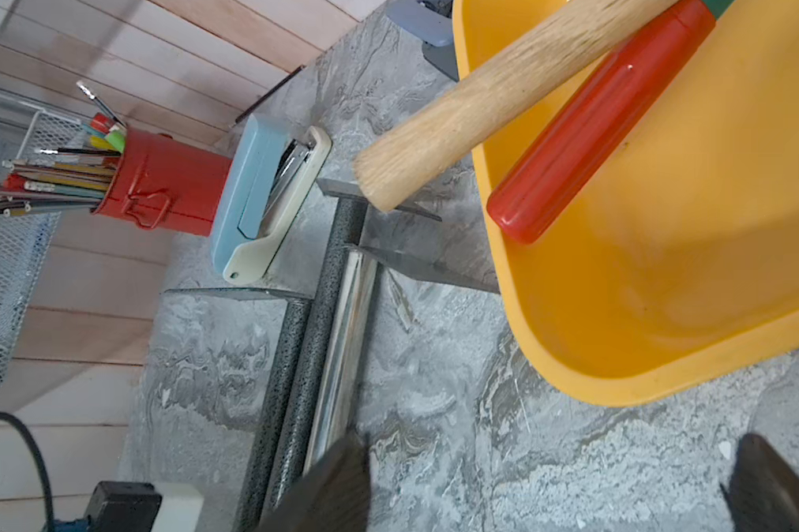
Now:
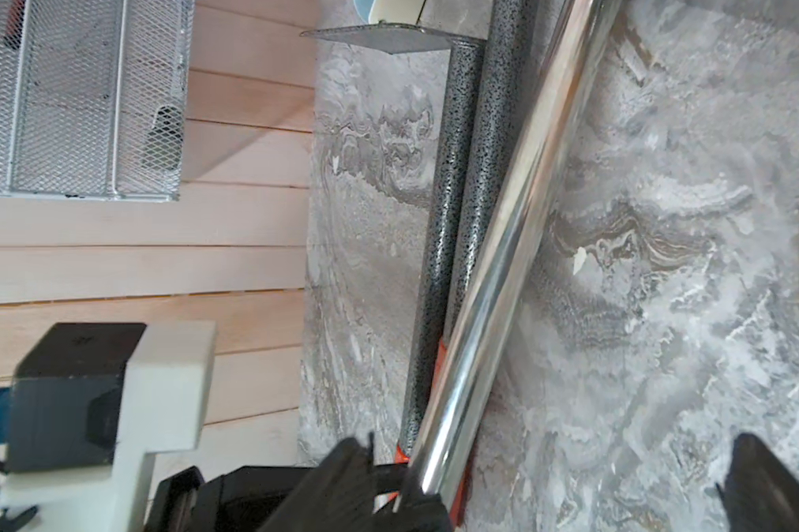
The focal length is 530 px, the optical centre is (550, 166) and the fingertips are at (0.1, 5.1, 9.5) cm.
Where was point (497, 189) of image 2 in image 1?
[311, 409]
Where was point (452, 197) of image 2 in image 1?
[275, 418]
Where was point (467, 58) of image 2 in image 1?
[298, 311]
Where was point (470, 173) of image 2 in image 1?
[291, 398]
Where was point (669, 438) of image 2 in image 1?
out of view
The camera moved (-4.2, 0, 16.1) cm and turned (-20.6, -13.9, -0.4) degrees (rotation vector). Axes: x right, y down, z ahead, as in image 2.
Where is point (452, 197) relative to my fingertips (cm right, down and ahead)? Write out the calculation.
In image 1: (275, 418)
Lens distortion: small, but non-square pixels can throw off triangulation
Depth by eye ≈ 27.9 cm
Right of the camera = (x − centre x) × depth ÷ focal length = (452 − 550) × 27.9 ÷ 530 = -5.2 cm
Down from the camera = (y − centre y) × depth ÷ focal length = (197 − 166) × 27.9 ÷ 530 = 1.6 cm
From the fingertips = (right, down, depth) − fingertips = (-5.2, 1.6, 27.9) − (0.1, 5.1, 9.5) = (-5.3, -3.5, 18.4) cm
Would closing now pinch that exact spot? no
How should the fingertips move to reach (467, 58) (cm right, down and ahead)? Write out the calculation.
In image 1: (298, 311)
Lens distortion: small, but non-square pixels can throw off triangulation
Depth by eye ≈ 27.5 cm
Right of the camera ≈ -4.3 cm
Down from the camera ≈ -5.2 cm
From the fingertips = (right, down, depth) − fingertips = (-4.3, -5.2, 27.5) − (0.1, 5.1, 9.5) = (-4.4, -10.3, 18.0) cm
Would closing now pinch that exact spot? no
